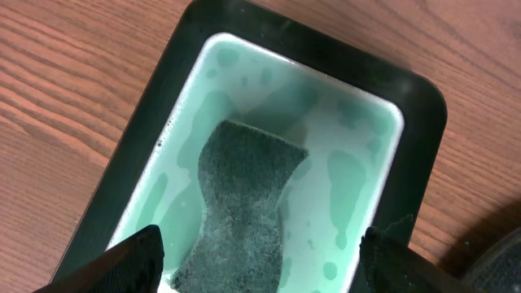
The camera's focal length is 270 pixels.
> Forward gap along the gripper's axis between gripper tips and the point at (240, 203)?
about 6.2 cm
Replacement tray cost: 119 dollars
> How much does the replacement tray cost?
119 dollars
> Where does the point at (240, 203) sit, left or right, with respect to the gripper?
left
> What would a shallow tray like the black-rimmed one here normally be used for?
It is normally used for holding or carrying small items.
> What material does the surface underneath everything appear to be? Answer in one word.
Wood
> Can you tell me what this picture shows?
A dark, irregularly shaped object lies on a pale greenish, black-rimmed tray-like item on a wooden surface, with dark gripper tips at the bottom edge.
